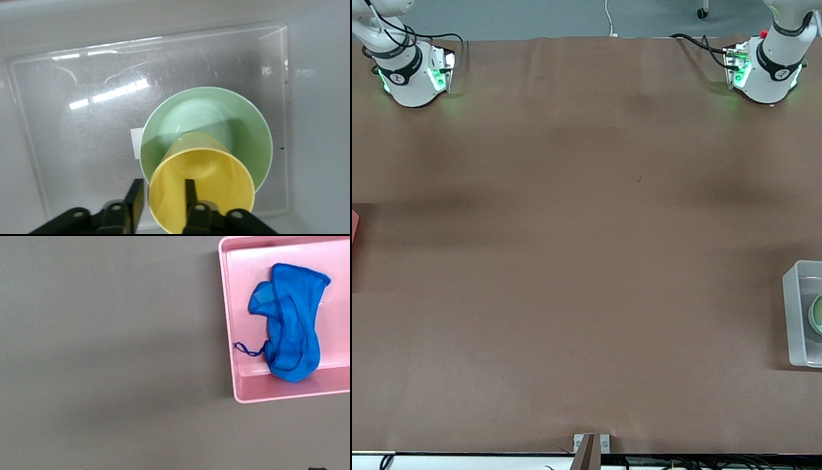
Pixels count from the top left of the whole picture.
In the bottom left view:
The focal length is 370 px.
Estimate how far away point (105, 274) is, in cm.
60.9
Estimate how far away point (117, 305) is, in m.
0.619
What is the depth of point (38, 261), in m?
0.605
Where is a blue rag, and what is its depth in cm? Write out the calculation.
Pixel: (289, 321)
Opposite edges: (271, 372), (304, 267)
Span in the image = sqrt((304 - 271)**2 + (372 - 267)**2) = 110 px
Real span ~ 17.7 cm
Depth = focal length * real span / span in the image = 370 * 17.7 / 110 = 59.5 cm
